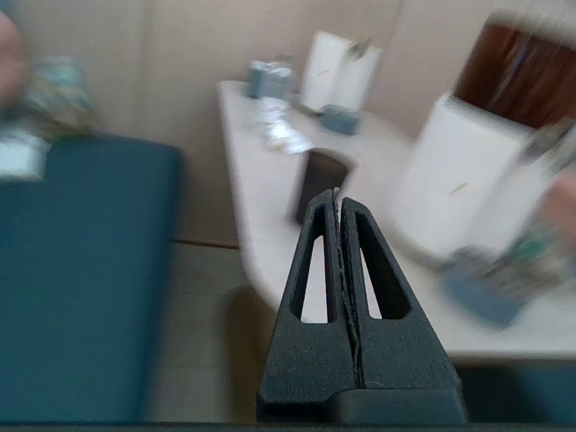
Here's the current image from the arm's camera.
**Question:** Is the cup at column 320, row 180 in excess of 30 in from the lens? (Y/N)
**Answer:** N

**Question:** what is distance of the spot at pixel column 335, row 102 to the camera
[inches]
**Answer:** approximately 47.8 in

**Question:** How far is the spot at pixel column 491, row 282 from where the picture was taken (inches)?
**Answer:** approximately 21.2 in

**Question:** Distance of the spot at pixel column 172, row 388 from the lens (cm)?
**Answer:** approximately 108.4 cm

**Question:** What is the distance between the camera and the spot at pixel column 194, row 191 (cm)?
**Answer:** approximately 162.1 cm

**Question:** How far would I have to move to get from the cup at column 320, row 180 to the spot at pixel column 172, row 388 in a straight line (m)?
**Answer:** approximately 0.827 m

